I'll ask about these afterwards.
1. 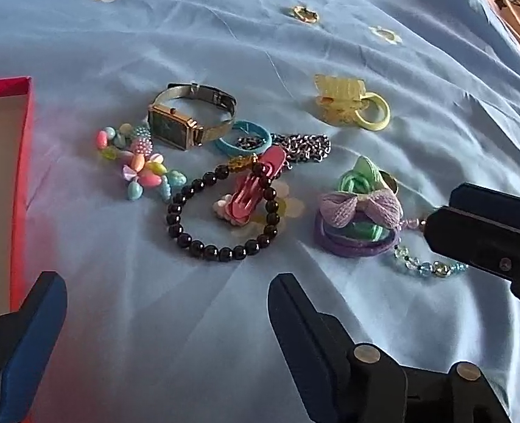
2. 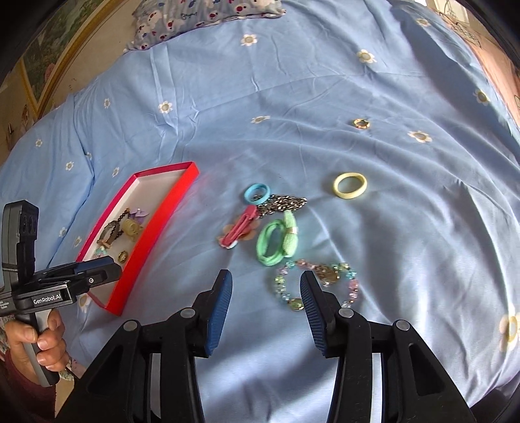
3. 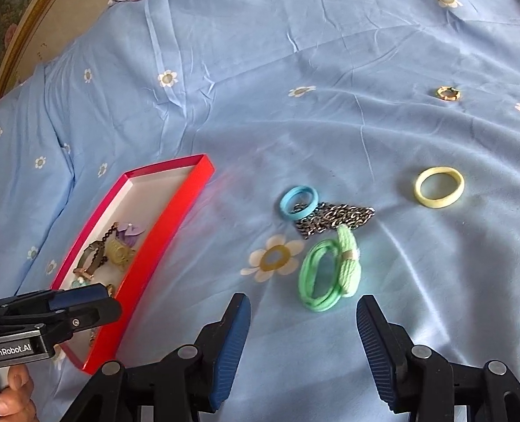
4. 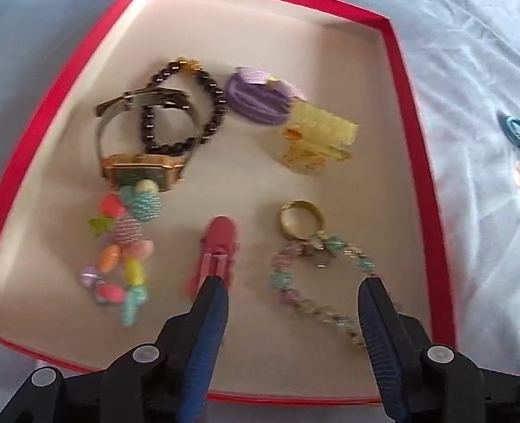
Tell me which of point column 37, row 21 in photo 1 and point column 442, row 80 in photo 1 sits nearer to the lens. Point column 37, row 21 in photo 1
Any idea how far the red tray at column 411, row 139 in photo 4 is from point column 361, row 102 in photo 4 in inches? 2.0in
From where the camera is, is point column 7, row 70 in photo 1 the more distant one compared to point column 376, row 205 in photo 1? Yes
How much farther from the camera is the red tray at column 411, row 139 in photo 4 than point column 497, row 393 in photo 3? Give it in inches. 6.5in
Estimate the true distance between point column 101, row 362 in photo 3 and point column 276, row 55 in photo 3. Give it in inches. 21.2in
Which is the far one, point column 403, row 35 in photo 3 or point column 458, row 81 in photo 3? Point column 403, row 35 in photo 3
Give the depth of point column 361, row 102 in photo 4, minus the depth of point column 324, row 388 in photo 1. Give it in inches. 6.2in
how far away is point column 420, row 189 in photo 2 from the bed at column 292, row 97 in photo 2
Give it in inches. 14.4in
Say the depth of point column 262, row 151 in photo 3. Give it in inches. 12.6in
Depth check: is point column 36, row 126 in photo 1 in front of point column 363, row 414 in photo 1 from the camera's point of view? No
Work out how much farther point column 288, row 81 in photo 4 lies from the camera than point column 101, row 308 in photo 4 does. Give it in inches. 3.6in
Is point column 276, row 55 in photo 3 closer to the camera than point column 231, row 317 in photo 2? No
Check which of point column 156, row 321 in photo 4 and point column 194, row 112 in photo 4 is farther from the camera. Point column 194, row 112 in photo 4
